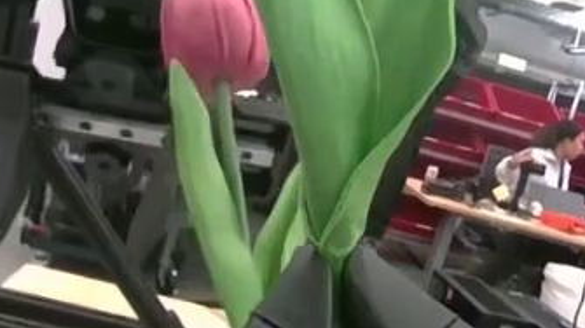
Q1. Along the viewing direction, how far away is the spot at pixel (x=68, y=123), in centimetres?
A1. The spot at pixel (x=68, y=123) sits about 26.8 centimetres away.

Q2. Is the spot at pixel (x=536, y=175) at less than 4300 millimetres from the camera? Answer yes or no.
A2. yes

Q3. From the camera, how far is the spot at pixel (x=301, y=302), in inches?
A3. It's 3.1 inches away.

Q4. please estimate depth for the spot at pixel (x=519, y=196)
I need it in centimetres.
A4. About 316.4 centimetres from the camera.

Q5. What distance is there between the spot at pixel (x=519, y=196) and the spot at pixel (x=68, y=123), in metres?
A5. 3.211 metres

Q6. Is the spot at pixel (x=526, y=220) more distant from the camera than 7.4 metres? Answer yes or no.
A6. no

